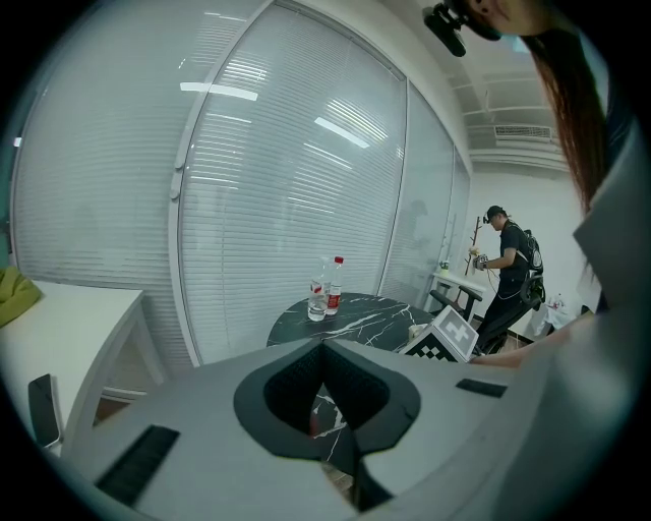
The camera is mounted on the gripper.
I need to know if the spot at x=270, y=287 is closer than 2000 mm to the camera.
Yes.
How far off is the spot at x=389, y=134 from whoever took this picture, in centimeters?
It's about 73.7 cm away.
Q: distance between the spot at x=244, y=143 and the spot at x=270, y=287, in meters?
Around 0.574 m, point to point.
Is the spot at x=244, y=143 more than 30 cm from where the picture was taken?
Yes.
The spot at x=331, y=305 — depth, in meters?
The depth is 0.566 m.
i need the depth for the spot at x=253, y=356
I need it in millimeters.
Maybe 75 mm.
